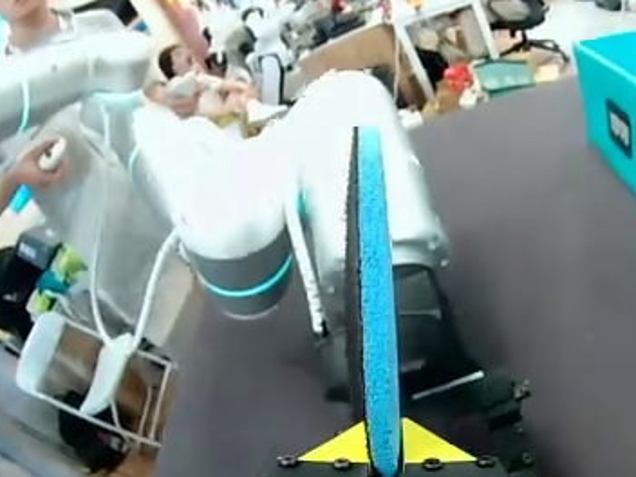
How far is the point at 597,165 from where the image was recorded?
1.212 ft

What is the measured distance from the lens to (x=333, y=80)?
12.68 inches

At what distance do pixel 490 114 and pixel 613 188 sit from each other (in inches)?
11.58

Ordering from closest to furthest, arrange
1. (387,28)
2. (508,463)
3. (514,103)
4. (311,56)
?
(508,463)
(514,103)
(387,28)
(311,56)

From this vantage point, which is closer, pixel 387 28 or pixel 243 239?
pixel 243 239

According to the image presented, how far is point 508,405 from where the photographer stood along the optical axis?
0.596ft

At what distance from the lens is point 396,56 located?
85.51 inches

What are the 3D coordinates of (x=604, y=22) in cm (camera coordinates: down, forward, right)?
(-217.5, 239.5, 250.3)

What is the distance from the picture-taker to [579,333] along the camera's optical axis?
0.254 m

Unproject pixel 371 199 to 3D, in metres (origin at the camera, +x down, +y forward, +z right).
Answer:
(-0.010, 0.101, 0.014)

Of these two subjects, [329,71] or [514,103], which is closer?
[514,103]

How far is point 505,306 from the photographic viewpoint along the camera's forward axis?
0.318 metres

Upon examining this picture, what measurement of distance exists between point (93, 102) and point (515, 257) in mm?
589

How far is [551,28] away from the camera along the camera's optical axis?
2.759 m

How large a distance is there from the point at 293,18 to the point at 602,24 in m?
2.755

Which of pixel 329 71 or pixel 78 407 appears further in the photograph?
pixel 329 71

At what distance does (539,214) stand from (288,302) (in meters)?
0.331

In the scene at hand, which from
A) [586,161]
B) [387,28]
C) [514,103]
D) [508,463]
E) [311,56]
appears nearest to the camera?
[508,463]

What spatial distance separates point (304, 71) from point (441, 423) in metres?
2.453

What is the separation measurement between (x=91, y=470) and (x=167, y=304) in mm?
1703

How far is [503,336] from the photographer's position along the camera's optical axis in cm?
29.6

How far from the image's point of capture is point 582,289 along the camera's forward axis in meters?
0.279

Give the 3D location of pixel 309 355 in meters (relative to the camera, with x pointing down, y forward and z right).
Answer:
(0.129, 0.411, -0.011)
